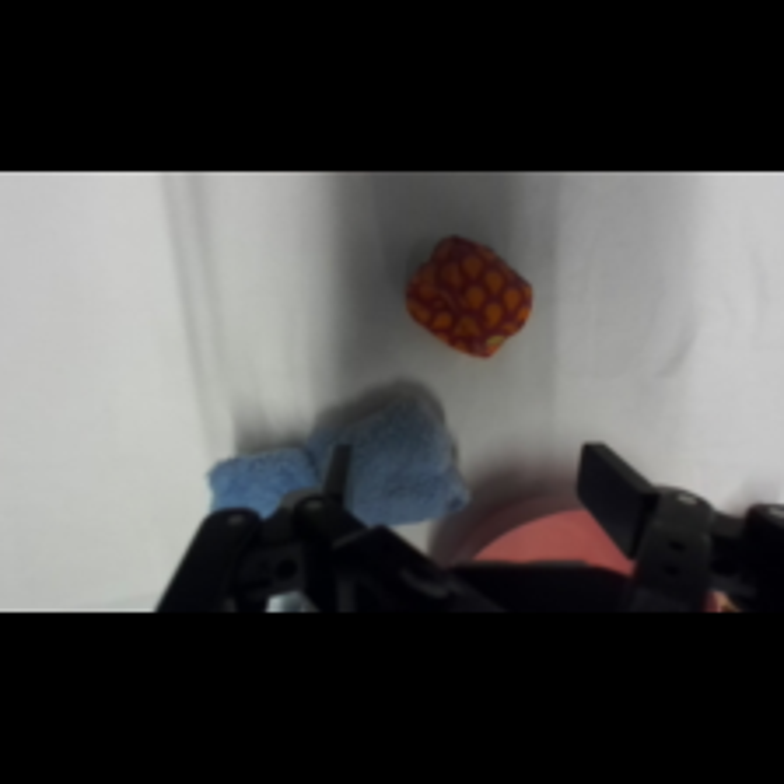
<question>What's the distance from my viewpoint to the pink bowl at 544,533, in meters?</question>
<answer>0.312 meters</answer>
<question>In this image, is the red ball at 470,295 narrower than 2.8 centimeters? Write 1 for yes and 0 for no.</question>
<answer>0</answer>
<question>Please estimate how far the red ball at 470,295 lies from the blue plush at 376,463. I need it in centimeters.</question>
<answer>11.1 centimeters</answer>
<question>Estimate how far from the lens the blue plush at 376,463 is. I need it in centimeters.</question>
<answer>25.4 centimeters</answer>
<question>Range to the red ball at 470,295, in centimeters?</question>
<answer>23.0 centimeters</answer>
